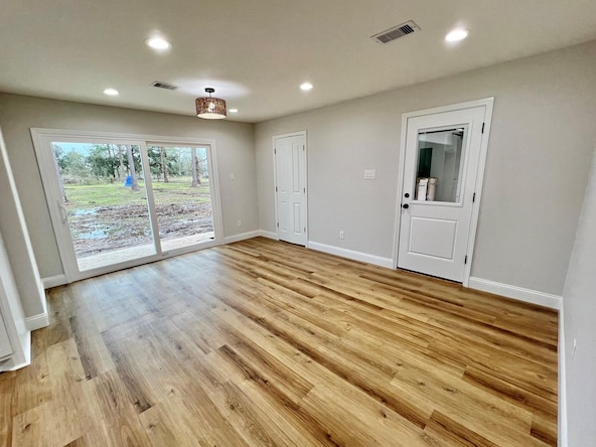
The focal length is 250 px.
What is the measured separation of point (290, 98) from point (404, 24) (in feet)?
6.36

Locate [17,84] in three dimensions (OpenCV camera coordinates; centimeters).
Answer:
(-297, -147, 256)

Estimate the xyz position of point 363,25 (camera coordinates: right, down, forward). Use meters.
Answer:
(0.46, -1.40, 1.84)

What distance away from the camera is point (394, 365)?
6.20 feet

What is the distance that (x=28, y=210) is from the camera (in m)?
3.02

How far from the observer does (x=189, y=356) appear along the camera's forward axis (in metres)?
1.97

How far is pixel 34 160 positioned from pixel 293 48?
3.45 metres

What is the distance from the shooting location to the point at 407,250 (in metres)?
3.55

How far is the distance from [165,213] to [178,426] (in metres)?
3.64

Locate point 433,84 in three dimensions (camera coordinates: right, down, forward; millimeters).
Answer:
(1568, -1624, 3041)

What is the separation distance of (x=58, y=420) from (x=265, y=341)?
1.37 meters

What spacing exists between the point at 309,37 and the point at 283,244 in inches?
146

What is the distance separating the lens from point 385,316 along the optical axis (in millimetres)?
2524

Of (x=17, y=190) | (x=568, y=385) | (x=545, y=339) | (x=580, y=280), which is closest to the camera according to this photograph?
(x=568, y=385)

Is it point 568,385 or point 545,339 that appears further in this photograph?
point 545,339

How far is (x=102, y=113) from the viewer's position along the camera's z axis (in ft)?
11.4

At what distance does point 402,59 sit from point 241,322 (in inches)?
116

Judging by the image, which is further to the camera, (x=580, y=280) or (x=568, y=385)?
(x=580, y=280)

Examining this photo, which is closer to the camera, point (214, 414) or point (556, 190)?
point (214, 414)

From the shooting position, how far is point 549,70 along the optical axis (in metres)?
2.39

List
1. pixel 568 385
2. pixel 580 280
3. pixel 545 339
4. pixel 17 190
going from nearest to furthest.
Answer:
pixel 568 385 < pixel 580 280 < pixel 545 339 < pixel 17 190

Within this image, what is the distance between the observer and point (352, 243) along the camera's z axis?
4.13 meters

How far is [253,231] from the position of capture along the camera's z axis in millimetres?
5722
